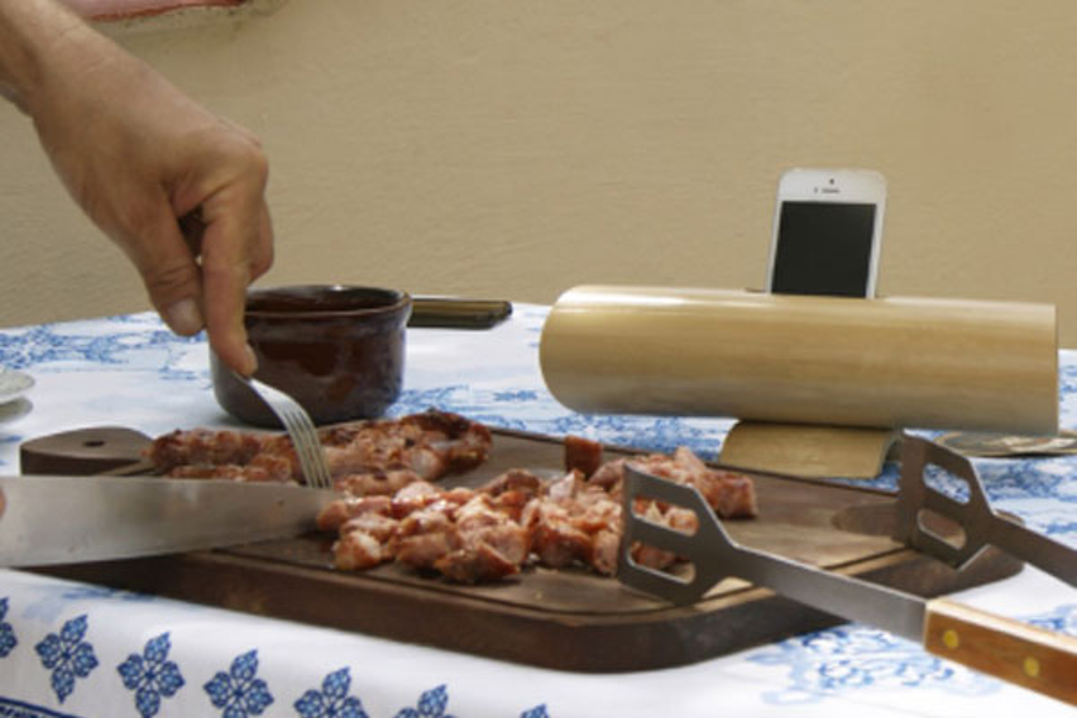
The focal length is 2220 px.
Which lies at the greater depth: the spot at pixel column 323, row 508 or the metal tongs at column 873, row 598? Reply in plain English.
I think the spot at pixel column 323, row 508.
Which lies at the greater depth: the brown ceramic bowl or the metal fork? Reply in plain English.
I think the brown ceramic bowl.
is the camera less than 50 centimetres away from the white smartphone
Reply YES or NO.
NO
